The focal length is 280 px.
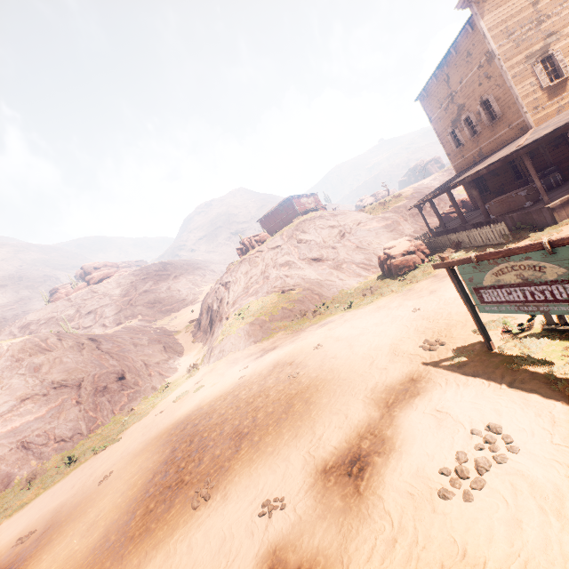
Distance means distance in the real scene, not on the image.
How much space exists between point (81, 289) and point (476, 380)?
72136mm

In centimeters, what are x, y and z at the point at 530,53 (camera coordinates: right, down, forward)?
(1297, -1217, 1501)

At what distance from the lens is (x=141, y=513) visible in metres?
7.45

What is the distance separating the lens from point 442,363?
6.84 m

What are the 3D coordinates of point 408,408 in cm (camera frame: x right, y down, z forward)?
(258, 258, 592)

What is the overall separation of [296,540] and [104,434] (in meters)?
19.4

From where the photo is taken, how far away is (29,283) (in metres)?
73.6

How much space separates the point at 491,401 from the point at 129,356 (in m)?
29.2

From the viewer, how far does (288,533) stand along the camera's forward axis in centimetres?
452

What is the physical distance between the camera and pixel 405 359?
797cm

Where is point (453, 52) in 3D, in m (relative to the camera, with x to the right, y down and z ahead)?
(10.37, -14.24, 17.42)

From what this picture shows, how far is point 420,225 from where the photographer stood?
3167 centimetres

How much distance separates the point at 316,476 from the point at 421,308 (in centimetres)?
791

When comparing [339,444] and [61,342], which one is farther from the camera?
[61,342]

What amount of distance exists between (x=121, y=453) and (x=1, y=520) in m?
5.58

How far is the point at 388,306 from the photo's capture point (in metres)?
13.6

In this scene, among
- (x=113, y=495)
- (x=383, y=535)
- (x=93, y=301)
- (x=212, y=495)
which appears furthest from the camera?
(x=93, y=301)

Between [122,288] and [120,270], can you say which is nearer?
[122,288]

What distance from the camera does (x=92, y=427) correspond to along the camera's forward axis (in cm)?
1964

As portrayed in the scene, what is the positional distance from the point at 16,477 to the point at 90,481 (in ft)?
31.1

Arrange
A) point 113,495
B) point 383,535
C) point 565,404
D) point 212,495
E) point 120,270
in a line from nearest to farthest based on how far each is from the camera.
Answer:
point 383,535, point 565,404, point 212,495, point 113,495, point 120,270

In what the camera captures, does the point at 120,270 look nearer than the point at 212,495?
No

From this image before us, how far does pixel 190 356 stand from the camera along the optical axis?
1118 inches
